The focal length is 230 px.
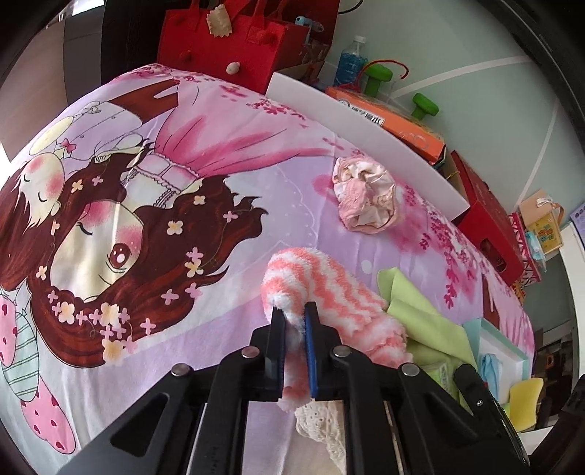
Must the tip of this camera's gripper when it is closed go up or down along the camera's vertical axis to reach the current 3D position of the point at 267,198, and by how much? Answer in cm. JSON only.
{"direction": "up", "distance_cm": 8.0}

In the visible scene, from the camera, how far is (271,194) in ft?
0.632

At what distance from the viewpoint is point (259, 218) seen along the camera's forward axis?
0.578ft

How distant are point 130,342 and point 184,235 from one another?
8.3 cm

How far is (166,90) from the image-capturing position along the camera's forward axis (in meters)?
0.209

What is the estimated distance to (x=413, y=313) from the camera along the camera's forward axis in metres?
0.147

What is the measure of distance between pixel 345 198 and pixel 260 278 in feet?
0.329

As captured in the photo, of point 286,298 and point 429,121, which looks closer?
point 286,298

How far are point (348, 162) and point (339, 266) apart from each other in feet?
0.334

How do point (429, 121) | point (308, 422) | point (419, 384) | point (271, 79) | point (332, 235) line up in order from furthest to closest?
point (429, 121) > point (271, 79) > point (332, 235) > point (308, 422) > point (419, 384)

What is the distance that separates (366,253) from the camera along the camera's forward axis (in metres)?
0.204

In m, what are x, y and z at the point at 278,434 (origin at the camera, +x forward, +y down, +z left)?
(0.109, 0.117, 0.008)

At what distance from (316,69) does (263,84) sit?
0.258 metres

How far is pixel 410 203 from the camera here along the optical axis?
0.280m

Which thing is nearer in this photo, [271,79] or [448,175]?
[271,79]

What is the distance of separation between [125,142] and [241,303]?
19.1 centimetres

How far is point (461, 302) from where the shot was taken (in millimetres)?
234

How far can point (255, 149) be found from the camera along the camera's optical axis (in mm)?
213

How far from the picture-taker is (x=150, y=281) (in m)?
0.124

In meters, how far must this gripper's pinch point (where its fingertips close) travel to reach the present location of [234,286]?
0.042

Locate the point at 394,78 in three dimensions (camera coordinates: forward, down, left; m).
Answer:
(0.414, -0.457, -0.271)

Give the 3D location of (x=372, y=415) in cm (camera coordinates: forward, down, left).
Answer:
(4.6, 4.4, -2.2)

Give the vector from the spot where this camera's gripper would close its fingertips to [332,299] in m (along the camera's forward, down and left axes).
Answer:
(0.003, -0.006, -0.025)

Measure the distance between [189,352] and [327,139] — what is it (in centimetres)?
28.5

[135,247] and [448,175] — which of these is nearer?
[135,247]

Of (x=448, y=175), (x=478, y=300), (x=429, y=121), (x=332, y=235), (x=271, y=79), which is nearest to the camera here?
(x=332, y=235)

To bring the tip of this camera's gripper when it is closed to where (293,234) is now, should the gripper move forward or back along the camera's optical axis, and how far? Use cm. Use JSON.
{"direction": "forward", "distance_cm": 5.1}
